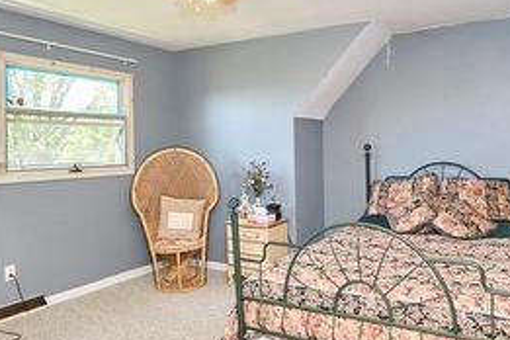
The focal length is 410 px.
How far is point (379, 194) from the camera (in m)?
3.901
